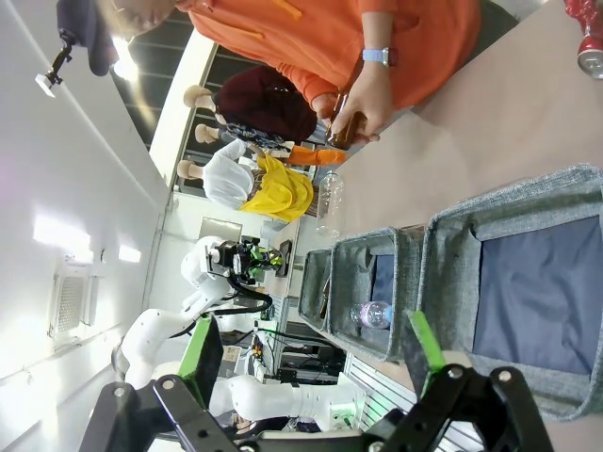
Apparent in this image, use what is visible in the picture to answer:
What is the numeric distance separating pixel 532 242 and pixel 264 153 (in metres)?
2.52

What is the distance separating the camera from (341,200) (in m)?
1.14

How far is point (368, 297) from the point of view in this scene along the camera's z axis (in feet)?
2.51

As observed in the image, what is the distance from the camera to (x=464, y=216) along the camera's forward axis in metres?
0.42

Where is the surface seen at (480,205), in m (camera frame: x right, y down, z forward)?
(0.212, -0.032, 0.369)

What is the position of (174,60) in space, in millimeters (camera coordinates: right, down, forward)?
(-2142, -2899, 4972)

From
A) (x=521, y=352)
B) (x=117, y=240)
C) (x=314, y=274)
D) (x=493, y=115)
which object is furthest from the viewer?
(x=117, y=240)

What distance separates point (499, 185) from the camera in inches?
16.91

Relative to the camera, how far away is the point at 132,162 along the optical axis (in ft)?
12.02

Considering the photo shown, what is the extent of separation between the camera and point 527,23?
0.37 meters

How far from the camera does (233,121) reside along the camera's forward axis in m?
2.01

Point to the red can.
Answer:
(590,39)

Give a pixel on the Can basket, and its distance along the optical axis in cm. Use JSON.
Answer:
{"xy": [442, 253], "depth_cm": 46.1}

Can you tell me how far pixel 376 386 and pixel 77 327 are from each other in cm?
302.2

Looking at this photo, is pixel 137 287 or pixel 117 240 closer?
pixel 117 240

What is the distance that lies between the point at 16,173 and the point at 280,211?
1982 mm

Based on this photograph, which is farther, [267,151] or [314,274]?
[267,151]

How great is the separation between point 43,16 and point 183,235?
435.8 cm

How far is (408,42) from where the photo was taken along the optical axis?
0.56m
